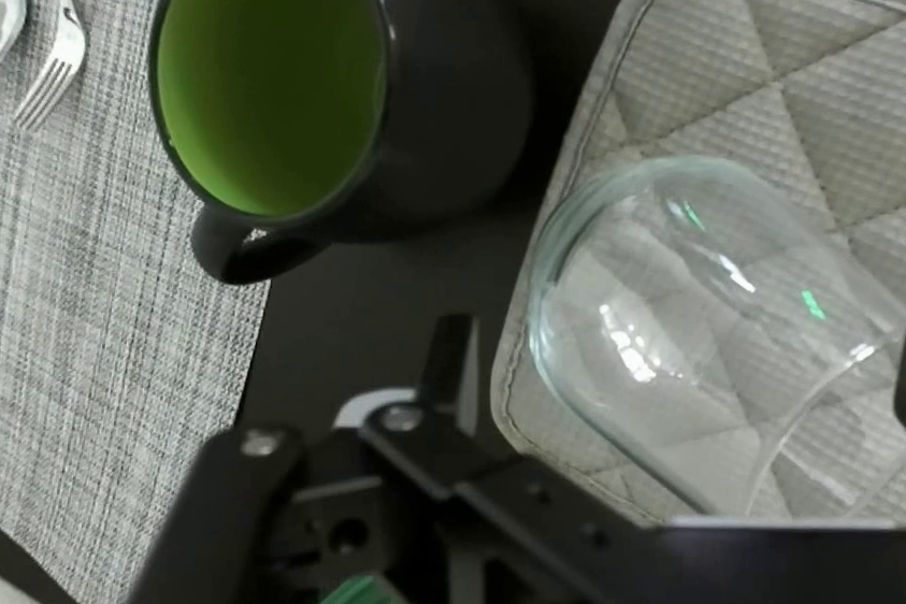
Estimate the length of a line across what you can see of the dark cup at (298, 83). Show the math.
Real size ≈ 11.5 cm
Endpoints: (158, 125), (512, 21)
Size in the image = √((512 − 158)² + (125 − 21)²) = 369 px
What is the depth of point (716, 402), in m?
0.268
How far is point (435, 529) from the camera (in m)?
0.103
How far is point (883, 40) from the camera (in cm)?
24.9
